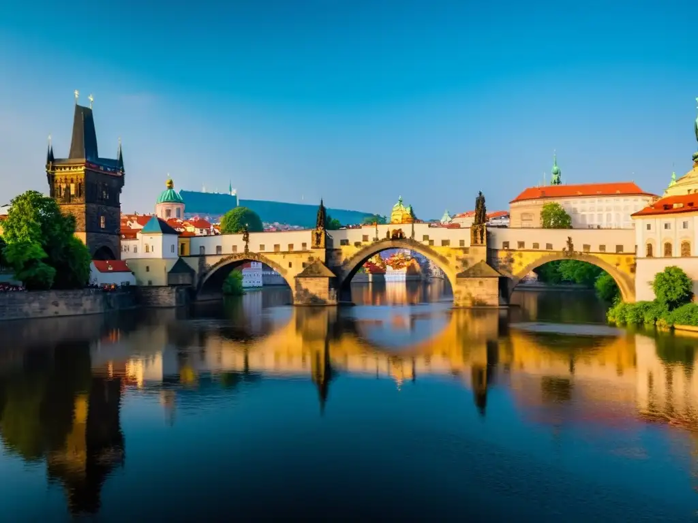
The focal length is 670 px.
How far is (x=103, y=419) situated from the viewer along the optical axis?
802 inches

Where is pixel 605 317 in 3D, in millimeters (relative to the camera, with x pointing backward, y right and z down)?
(-52500, 20257, 4385)

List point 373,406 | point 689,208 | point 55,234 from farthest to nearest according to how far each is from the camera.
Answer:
point 55,234 → point 689,208 → point 373,406

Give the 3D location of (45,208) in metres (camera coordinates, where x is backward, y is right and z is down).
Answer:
(-53.50, -24.43, -4.25)

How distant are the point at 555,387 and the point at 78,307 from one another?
42488mm

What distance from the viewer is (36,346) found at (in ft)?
118

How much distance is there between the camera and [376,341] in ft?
127

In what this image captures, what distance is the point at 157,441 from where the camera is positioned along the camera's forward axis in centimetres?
1812

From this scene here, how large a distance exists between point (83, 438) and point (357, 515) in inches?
353

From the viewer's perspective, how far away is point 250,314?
2359 inches

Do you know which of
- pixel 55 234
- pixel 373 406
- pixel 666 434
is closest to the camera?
pixel 666 434

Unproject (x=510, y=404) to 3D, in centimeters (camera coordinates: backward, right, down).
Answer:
(-2228, 540, 478)

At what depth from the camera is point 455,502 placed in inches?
554

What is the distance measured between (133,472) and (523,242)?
49.5 m

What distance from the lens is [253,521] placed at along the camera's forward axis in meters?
13.2

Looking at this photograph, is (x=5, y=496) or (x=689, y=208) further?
(x=689, y=208)

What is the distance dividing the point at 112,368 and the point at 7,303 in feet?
82.3

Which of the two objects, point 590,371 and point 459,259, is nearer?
point 590,371

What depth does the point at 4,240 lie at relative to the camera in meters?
50.7

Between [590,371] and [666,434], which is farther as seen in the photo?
[590,371]

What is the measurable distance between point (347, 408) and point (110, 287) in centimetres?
4674

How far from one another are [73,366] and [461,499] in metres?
21.4

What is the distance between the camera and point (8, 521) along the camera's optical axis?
1315 centimetres
